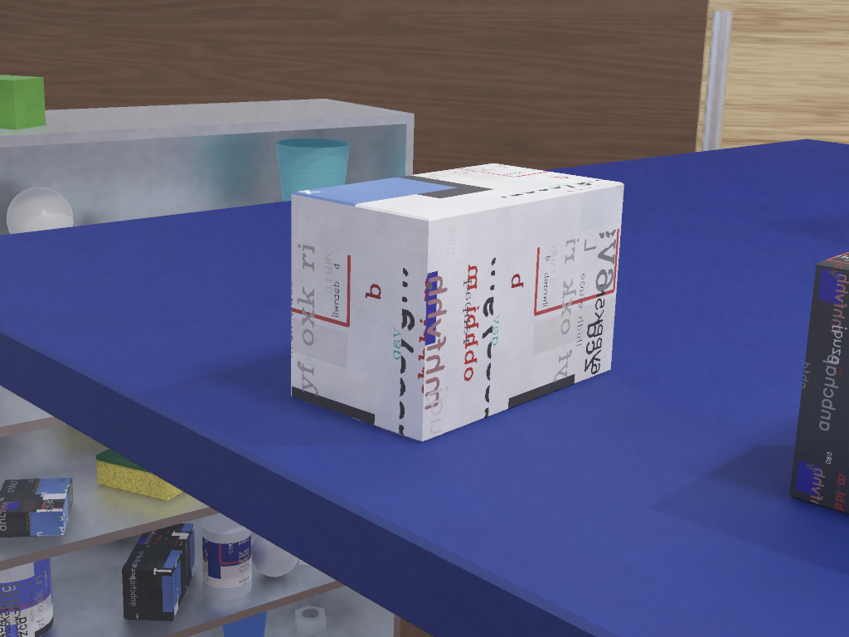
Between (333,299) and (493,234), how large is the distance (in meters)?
0.06

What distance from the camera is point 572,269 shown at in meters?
0.48

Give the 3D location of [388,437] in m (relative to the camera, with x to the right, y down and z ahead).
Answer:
(-0.013, 0.042, 0.439)

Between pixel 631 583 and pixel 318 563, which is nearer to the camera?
pixel 631 583

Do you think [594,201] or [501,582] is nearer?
[501,582]

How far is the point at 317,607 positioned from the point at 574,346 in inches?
49.23

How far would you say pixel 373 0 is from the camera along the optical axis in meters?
2.83

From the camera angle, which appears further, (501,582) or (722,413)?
(722,413)

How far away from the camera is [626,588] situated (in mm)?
335

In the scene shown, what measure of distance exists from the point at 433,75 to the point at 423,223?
8.188 ft

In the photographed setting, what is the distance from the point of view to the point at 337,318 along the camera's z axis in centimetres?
45.2

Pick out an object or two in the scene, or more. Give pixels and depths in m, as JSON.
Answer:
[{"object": "box", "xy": [451, 294], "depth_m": 0.430}]

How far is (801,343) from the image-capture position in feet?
1.87

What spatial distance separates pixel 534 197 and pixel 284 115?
93.1 centimetres

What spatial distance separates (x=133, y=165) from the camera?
140.8 cm

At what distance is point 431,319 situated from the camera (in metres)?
0.42

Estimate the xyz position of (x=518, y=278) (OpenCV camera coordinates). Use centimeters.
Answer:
(3.5, -1.5, 45.8)

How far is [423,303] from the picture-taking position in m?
0.42
